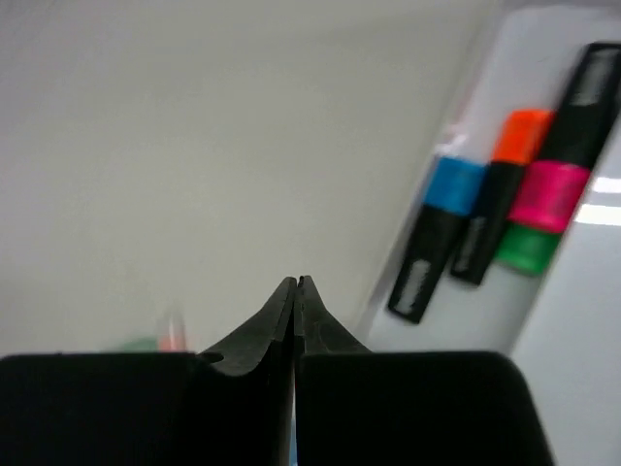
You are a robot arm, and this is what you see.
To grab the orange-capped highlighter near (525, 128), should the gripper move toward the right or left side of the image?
right

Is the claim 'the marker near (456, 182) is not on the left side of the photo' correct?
yes

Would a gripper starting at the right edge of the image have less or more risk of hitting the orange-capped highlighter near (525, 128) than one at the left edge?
more

